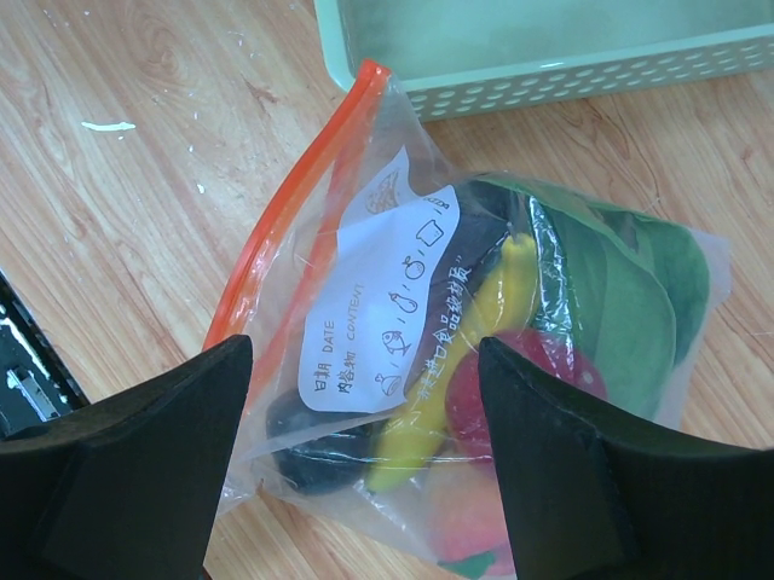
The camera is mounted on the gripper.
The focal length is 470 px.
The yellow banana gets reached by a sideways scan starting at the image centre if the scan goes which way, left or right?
right
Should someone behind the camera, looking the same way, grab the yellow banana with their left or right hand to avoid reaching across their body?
right
